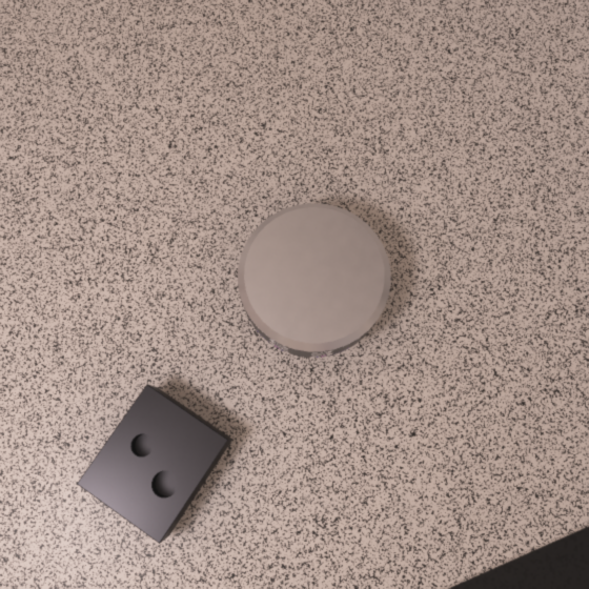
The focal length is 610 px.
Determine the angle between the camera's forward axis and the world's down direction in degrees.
13 degrees.
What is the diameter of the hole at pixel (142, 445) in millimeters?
12 millimeters.
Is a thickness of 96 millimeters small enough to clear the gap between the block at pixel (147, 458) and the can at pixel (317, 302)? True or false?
False.
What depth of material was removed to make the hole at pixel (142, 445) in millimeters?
9 millimeters.
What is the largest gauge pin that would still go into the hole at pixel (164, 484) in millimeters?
14 millimeters.
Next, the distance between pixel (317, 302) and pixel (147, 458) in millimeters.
122 millimeters.
